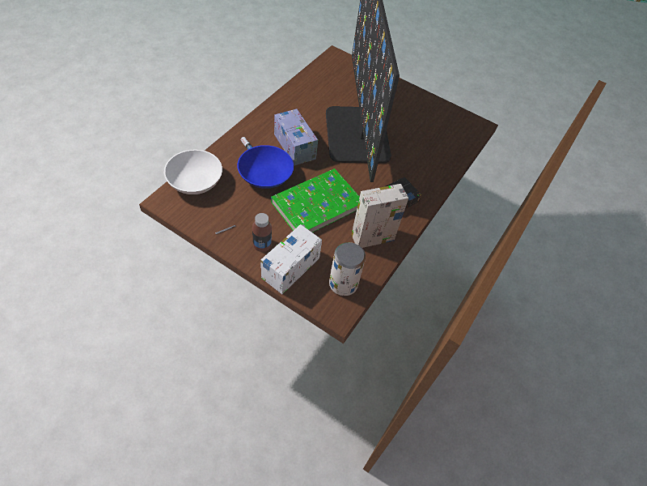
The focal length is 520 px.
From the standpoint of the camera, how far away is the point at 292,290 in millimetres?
1163

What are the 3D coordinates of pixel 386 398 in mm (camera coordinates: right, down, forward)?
(217, 530, 1779)

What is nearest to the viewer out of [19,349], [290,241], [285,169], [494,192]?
[290,241]

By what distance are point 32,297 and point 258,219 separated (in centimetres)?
119.3

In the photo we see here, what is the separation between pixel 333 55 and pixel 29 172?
1.420 metres

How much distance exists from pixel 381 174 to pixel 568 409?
111.7 cm

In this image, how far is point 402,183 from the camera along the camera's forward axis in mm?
1339

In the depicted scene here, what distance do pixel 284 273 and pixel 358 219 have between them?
0.727 feet

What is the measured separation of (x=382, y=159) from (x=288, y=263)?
18.42 inches

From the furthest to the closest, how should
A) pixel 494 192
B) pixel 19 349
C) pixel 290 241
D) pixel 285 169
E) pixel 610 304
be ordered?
pixel 494 192 > pixel 610 304 > pixel 19 349 > pixel 285 169 > pixel 290 241

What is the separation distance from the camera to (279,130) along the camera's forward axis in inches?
54.78

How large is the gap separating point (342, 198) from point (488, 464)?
1.031 metres

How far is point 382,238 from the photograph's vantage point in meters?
1.240

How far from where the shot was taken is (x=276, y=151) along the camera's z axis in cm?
136.4

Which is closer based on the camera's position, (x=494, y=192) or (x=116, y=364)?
(x=116, y=364)

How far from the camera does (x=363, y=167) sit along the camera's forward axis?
140.2 cm

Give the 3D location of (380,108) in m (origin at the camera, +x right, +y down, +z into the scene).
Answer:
(0.126, -0.297, 1.146)

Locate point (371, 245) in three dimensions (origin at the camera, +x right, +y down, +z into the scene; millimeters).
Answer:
(116, 5, 1250)

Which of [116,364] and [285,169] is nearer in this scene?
[285,169]

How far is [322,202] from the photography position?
1.290 m

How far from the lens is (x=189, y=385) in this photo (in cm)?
174.6

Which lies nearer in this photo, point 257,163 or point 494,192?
point 257,163

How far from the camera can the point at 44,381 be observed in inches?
67.31
